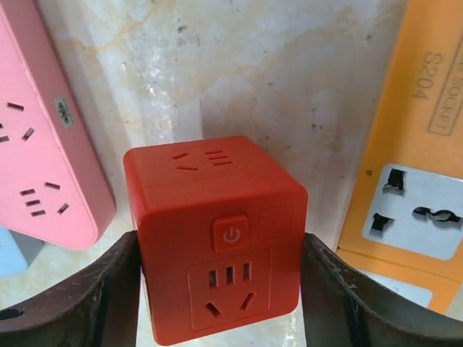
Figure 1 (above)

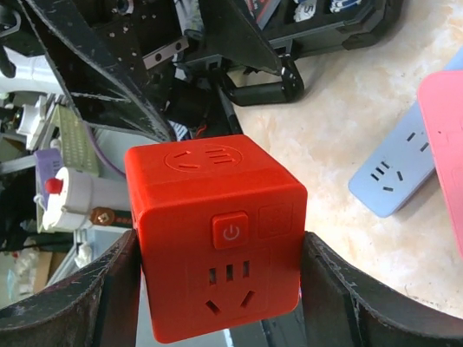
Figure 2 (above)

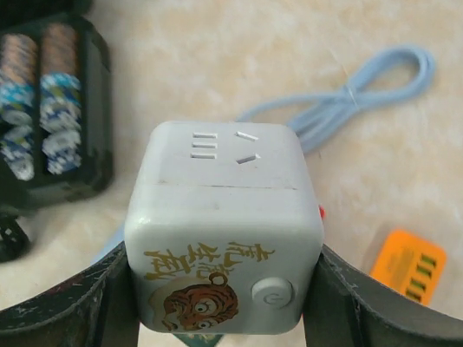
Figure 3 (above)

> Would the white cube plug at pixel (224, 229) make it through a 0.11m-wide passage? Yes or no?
Yes
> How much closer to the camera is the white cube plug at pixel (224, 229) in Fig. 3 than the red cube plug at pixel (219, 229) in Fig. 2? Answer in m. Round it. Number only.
0.02
